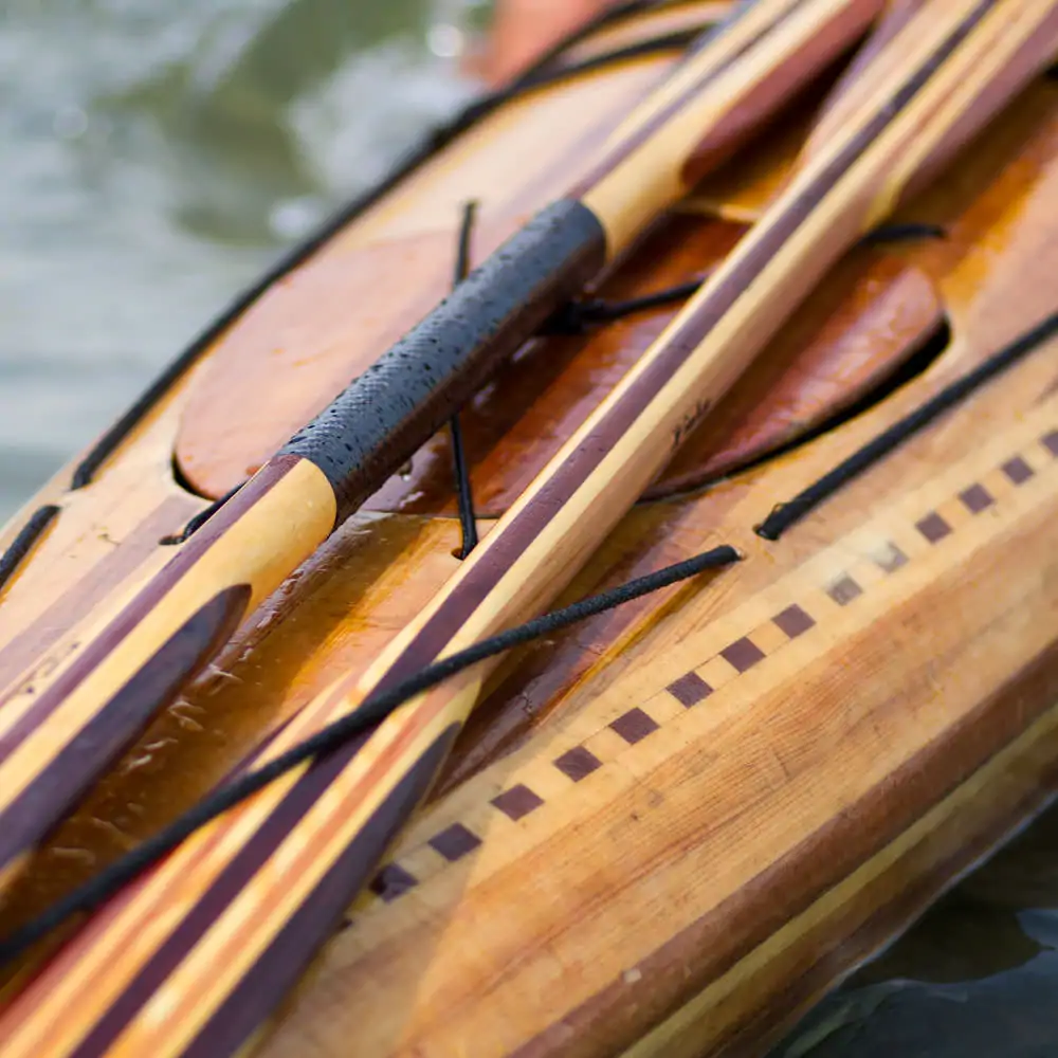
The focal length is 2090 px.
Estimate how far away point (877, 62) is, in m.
1.045
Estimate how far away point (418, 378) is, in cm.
82.4
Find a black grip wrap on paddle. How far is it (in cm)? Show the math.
Pixel: (450, 352)
Edge pixels: (326, 473), (593, 216)
Size in pixels = √((593 - 326)² + (473 - 216)²) = 371 px
Actual size ≈ 15.0 cm
Depth = focal length × actual size / size in pixels = 2090 × 15.0 / 371 = 84.5 cm
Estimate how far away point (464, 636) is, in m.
0.738
